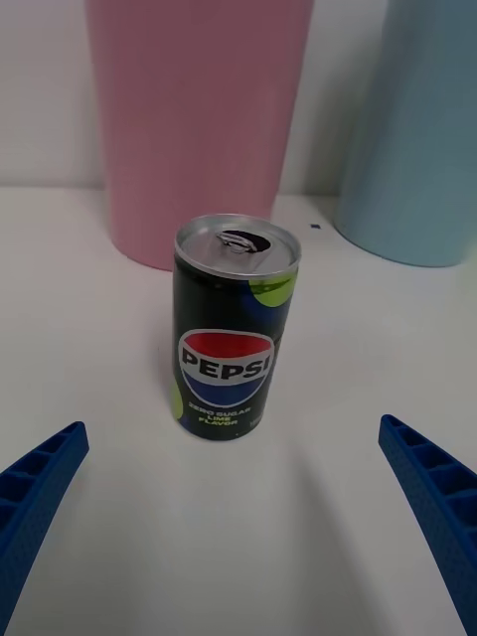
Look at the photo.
Straight-line distance, the pink bin at (194,120) to pixel (115,156): 0.07 meters.
Between the can at (236,328) and the pink bin at (194,120), the one that lies farther from the camera is the pink bin.
The range from the camera to pixel (115,156) is 0.28 meters.
In this image, the depth of pixel (266,235) is roughly 0.17 meters.
Between pixel (87,328) and pixel (463,170), the one more in the foreground is pixel (87,328).
The photo places pixel (127,359) at a depth of 0.24 meters.
